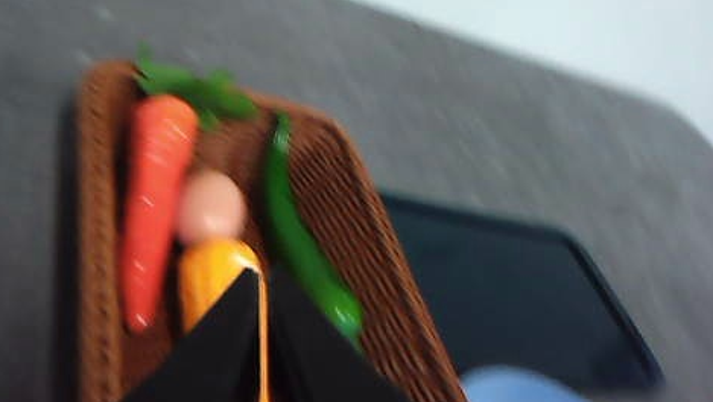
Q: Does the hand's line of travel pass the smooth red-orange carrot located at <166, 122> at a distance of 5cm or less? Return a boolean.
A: false
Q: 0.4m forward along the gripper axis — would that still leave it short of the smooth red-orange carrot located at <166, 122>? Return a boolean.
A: false
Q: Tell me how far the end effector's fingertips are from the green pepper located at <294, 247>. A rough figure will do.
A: 31cm
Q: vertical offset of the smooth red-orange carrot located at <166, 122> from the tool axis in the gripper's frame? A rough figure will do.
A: down by 7cm
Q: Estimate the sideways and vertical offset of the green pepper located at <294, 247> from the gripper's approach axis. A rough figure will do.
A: right by 2cm, down by 15cm
